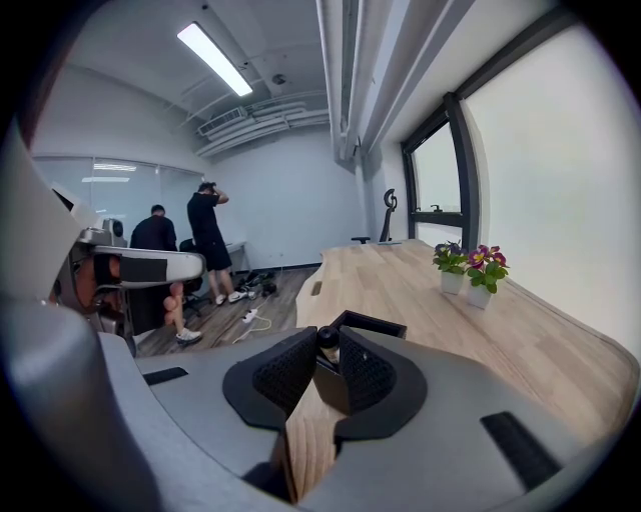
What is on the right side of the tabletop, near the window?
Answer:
two small potted flowers
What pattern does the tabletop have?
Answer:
light wood grain
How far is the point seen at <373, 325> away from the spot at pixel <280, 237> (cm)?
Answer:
Approx. 300 centimeters.
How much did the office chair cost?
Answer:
I can't tell the chair's price from a photo.
